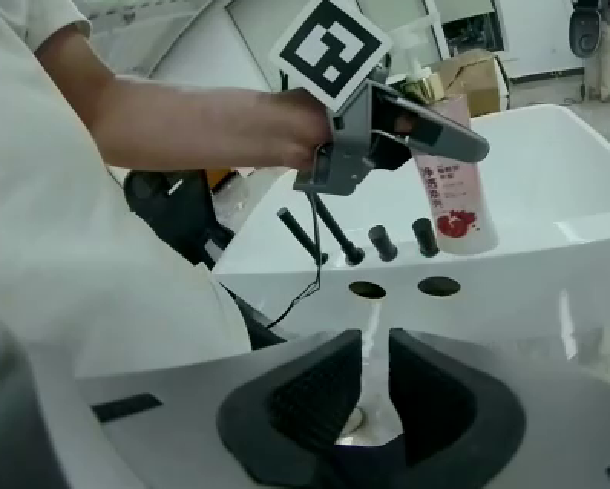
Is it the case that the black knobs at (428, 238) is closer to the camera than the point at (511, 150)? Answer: yes
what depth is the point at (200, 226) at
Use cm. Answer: around 123.1 centimeters
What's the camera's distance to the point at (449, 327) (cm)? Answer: around 64.2 centimeters
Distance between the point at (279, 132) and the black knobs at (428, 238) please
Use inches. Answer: around 14.6 inches
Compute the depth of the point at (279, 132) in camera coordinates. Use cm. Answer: around 18.8 centimeters
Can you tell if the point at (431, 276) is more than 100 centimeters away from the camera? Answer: no
